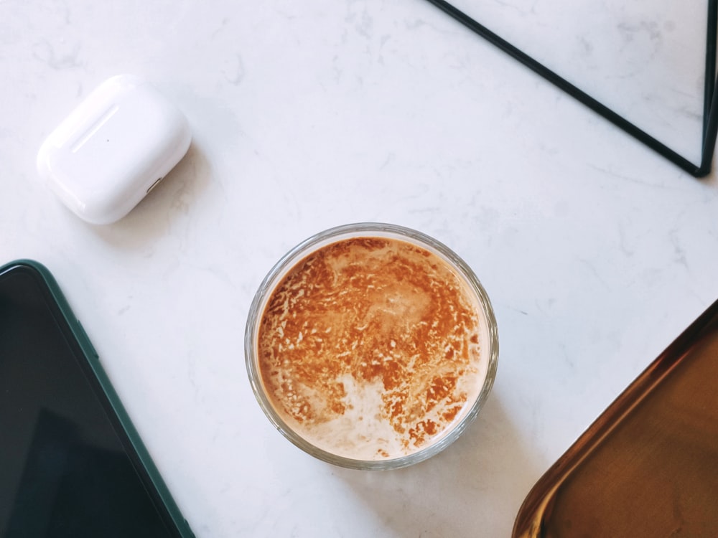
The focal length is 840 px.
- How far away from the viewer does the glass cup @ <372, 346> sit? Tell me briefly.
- Maybe 308 mm.
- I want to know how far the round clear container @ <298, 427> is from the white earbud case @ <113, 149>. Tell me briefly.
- 125 mm
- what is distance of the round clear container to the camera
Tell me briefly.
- Looks like 310 mm.
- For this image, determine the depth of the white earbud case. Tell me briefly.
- Close to 316 mm.
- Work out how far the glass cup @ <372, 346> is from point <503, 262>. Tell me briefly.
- ~61 mm
